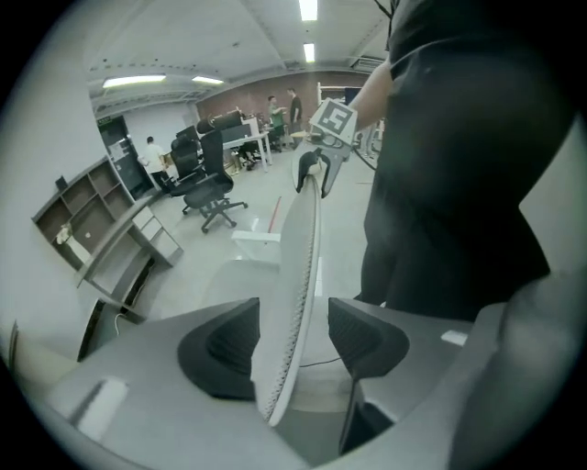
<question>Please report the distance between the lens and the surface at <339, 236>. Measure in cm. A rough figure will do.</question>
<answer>131</answer>
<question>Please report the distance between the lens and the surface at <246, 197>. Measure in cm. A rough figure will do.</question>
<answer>203</answer>
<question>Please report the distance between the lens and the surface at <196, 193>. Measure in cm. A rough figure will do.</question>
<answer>139</answer>
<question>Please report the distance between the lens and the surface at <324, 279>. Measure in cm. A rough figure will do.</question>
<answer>103</answer>
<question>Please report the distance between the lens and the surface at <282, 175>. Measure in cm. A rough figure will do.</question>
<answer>245</answer>
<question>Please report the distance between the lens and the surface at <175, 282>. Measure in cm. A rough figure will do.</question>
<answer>109</answer>
